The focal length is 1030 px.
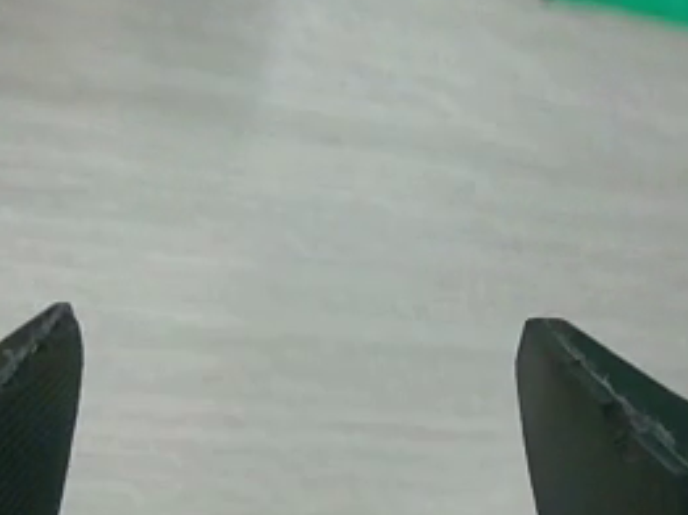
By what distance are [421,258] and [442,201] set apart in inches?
0.72

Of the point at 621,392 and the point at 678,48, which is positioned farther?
the point at 678,48

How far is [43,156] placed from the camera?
25.1 cm

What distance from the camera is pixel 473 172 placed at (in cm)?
28.9

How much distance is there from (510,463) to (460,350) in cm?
5.0

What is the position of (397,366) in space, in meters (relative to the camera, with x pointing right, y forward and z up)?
(0.016, 0.310, -0.032)

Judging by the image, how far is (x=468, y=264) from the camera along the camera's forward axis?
0.302 meters

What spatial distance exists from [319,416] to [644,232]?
4.46 inches

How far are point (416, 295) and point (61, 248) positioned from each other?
0.101m

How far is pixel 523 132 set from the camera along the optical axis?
28.8 cm

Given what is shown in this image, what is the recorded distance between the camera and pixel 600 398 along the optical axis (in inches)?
4.26

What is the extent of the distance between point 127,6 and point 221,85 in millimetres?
31

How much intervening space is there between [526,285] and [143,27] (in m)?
0.138

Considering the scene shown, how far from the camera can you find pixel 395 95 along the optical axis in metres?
0.272

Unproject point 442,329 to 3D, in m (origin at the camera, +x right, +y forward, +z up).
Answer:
(0.029, 0.309, -0.021)

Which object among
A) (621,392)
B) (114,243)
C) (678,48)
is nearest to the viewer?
(621,392)

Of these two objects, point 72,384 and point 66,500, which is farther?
point 66,500

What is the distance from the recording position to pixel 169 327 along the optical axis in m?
0.282

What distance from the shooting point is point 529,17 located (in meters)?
0.273

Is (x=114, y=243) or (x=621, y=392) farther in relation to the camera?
(x=114, y=243)

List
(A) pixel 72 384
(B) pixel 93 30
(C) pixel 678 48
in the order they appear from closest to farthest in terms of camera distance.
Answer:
(A) pixel 72 384
(B) pixel 93 30
(C) pixel 678 48

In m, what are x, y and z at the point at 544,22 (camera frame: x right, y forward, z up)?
(0.054, 0.275, 0.063)

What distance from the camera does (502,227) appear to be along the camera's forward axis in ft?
0.983
